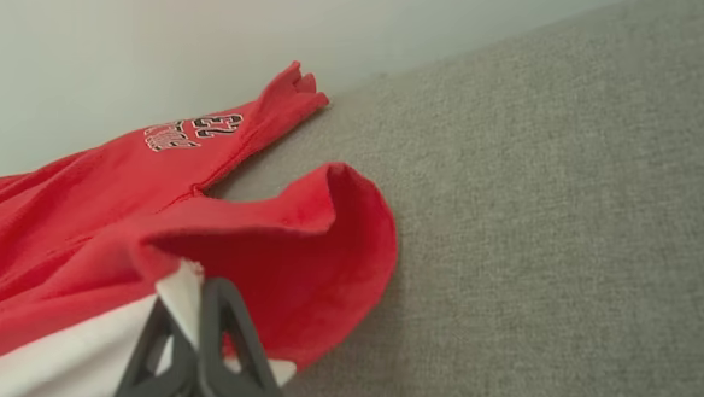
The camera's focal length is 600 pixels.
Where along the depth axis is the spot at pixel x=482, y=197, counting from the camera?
Estimated at 0.153 m.
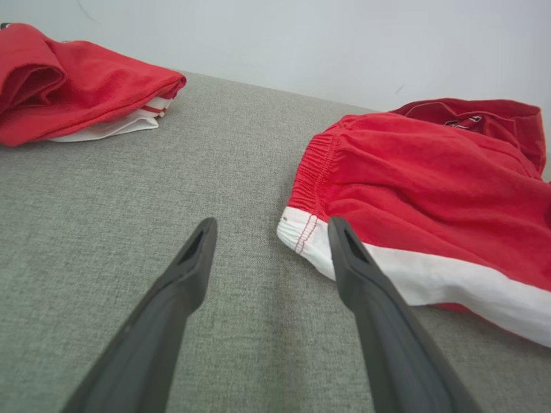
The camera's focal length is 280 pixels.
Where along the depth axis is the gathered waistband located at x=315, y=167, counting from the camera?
Estimated at 0.157 m.
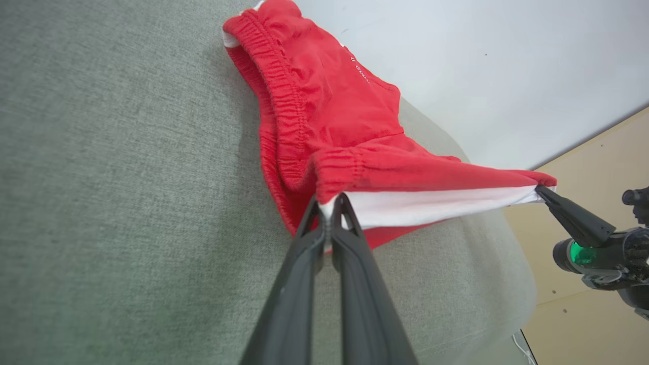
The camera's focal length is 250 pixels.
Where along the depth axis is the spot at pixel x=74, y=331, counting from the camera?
Estimated at 0.081 m.
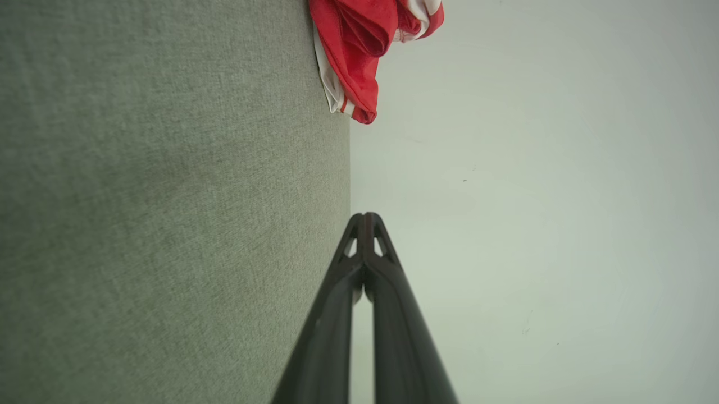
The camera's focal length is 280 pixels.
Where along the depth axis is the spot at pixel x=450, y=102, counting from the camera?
Estimated at 0.459 m.
